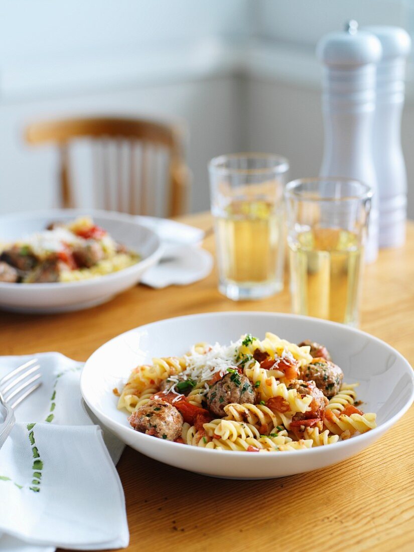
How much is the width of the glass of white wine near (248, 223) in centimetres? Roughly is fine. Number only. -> 6
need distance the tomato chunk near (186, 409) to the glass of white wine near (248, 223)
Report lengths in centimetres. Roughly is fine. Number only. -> 29
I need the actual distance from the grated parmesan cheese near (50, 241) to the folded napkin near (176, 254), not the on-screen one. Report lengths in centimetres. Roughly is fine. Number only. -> 13
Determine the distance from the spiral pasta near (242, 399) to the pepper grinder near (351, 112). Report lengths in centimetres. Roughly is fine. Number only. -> 38
